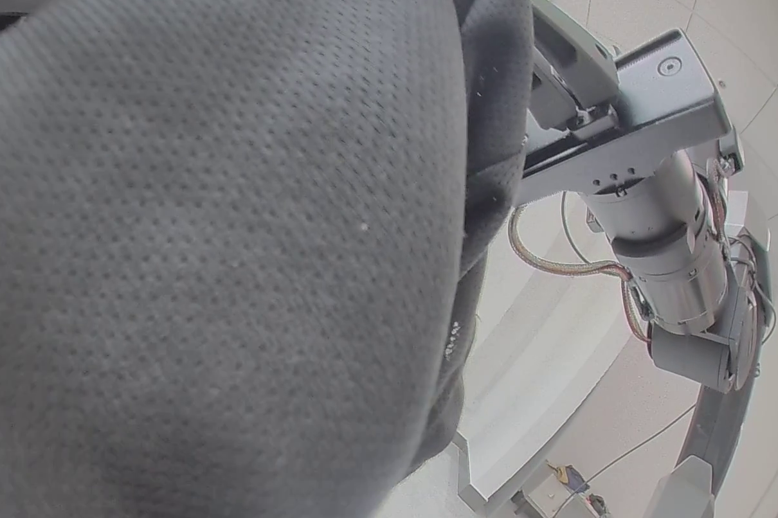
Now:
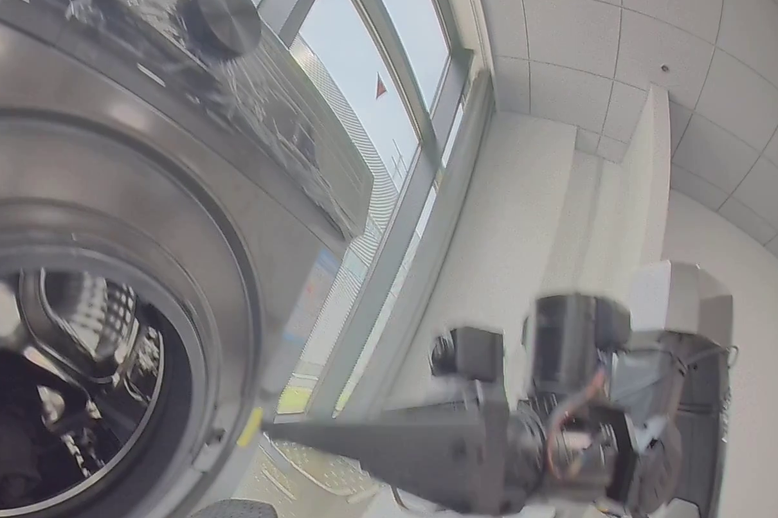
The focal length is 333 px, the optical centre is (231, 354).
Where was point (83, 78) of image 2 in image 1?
out of view
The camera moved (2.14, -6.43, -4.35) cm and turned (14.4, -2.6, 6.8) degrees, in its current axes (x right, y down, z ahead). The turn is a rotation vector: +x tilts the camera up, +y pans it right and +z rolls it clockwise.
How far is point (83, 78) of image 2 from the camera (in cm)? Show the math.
Same point in image 1: out of view, so can't triangulate
Depth by eye ≈ 13.7 cm
